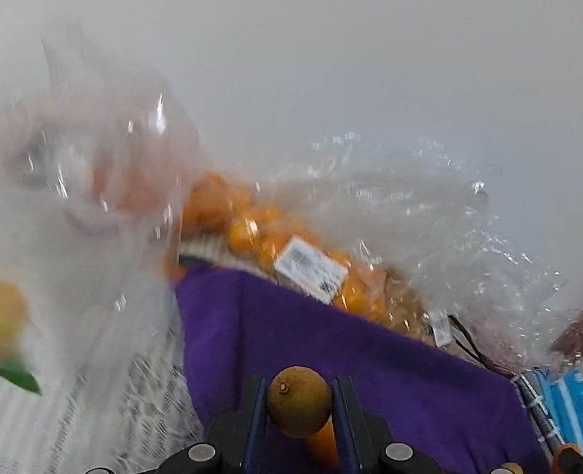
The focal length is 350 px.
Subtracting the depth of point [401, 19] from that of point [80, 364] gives -15.9 centimetres.
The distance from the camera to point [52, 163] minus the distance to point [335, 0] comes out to -15.7 centimetres.
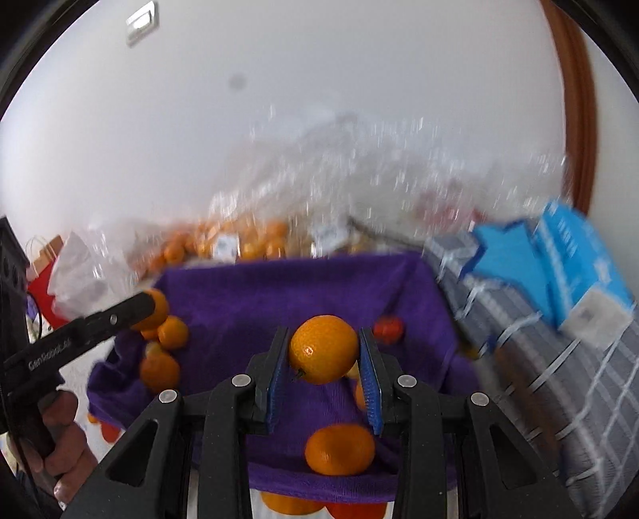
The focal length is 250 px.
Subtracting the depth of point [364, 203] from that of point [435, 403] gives -25.3 centimetres.
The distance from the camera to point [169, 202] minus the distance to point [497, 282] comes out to 25.3 centimetres.
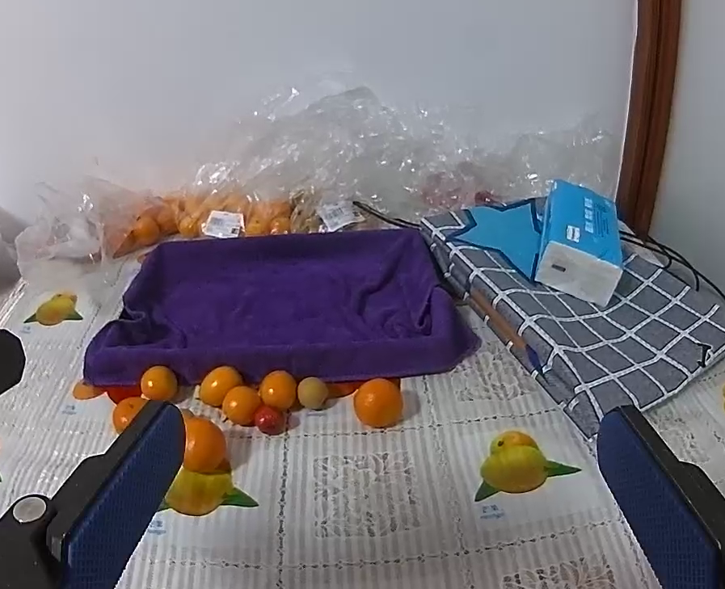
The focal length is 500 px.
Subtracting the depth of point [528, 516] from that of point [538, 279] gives 18.8 centimetres.
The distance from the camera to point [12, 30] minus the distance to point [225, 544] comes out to 25.1 centimetres.
